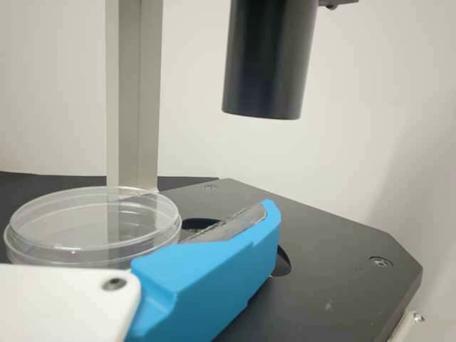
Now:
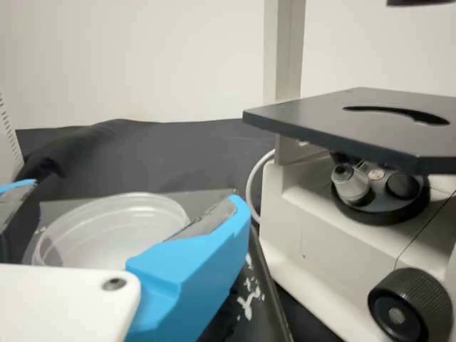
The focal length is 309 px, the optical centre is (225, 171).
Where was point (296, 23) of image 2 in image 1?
[144, 108]
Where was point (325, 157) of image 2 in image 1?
hidden
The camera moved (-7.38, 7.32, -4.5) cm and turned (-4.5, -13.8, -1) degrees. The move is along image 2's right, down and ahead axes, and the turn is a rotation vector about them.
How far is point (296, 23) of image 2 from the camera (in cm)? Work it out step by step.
In image 1: (144, 108)
Lens distortion: small
Without the rotation = (144, 108) rotated by (4.5, 13.8, 1) degrees = (221, 84)
Shift in x = 221 − 296 = -75 px
Pixels from centre = 221 − 225 = -4 px
Depth = (focal length × move right − pixels from centre × move ahead) ÷ shift = (309 × (-7.38) − (-4) × (-4.5)) ÷ (-75) = (-2280.42 − 18) ÷ (-75) = -2298.42 ÷ (-75) = 30.6 cm
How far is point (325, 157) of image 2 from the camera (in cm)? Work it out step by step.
In image 1: hidden, so can't triangulate
Depth ≈ 32.7 cm
